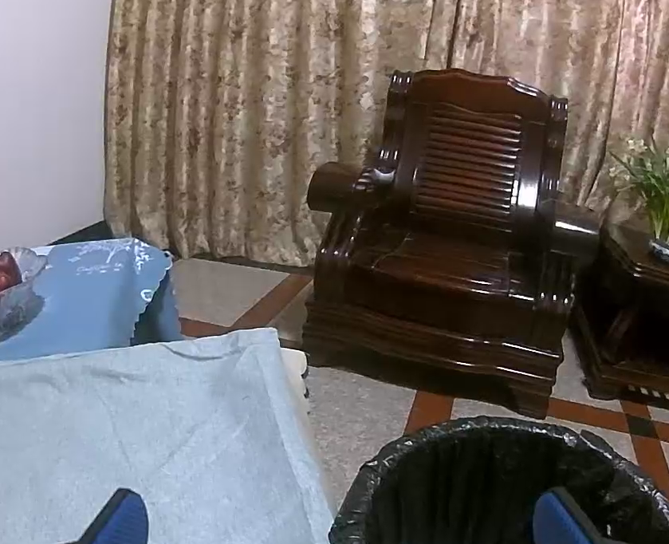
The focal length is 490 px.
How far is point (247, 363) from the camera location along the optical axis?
1.867 ft

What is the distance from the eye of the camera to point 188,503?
1.295ft

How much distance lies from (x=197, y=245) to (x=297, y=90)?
36.94 inches

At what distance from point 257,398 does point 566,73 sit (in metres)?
1.885

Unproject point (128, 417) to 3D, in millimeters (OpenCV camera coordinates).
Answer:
(-231, 155, 496)

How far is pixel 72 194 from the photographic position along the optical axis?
229.8 centimetres

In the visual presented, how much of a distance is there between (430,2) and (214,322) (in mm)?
1567

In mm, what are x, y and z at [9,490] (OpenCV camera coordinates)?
(-329, 200, 374)

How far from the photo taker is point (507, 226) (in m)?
1.772

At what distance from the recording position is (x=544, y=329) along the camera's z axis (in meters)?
1.293

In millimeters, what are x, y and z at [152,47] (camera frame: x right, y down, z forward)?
(-922, -1199, 2238)

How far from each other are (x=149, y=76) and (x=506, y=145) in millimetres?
1761

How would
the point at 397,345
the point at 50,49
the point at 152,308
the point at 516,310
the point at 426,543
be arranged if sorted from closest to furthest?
the point at 426,543
the point at 152,308
the point at 516,310
the point at 397,345
the point at 50,49

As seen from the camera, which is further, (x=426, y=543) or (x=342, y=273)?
(x=342, y=273)

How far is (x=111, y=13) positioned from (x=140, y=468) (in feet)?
8.755

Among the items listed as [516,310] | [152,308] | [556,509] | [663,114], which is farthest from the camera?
[663,114]

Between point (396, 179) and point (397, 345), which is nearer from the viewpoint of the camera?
point (397, 345)

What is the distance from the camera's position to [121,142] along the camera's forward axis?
2446mm

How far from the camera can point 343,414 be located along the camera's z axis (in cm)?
133.3

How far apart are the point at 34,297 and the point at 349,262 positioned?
0.874 metres

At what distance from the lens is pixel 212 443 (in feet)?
1.540

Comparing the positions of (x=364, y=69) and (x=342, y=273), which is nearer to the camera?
(x=342, y=273)

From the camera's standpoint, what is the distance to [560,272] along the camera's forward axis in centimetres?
129.2
